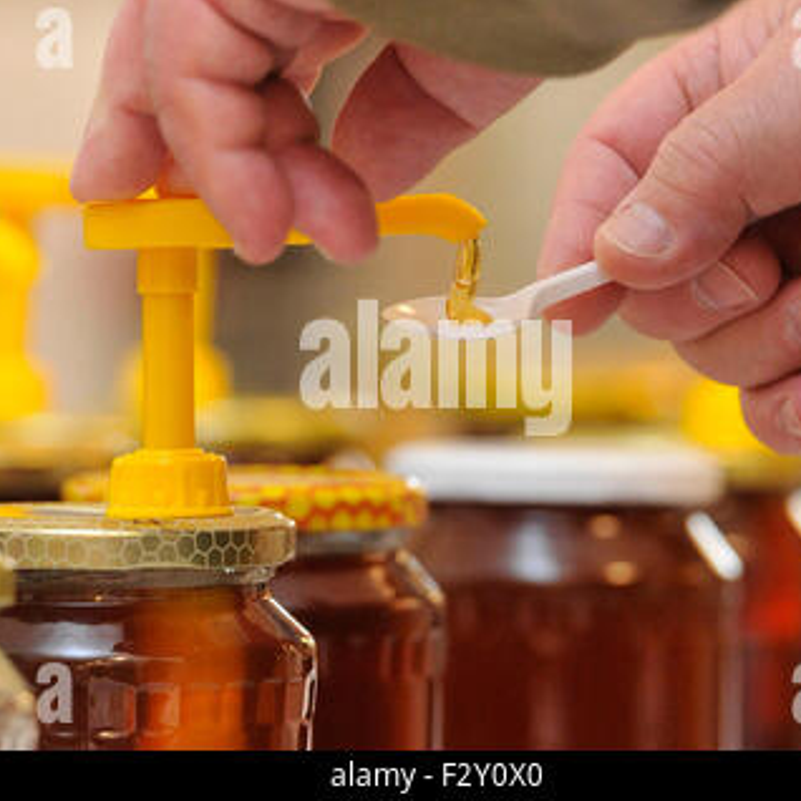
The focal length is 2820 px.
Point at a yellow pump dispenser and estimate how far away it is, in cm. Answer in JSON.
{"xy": [175, 338], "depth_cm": 60.7}
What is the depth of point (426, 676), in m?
0.71
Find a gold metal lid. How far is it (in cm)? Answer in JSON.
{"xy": [114, 535], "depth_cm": 57.0}
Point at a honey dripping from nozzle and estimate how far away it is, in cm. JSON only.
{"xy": [467, 288], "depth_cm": 62.5}
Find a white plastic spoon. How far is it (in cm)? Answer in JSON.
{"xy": [502, 306], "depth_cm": 64.0}
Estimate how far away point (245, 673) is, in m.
0.59
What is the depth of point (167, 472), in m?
0.60
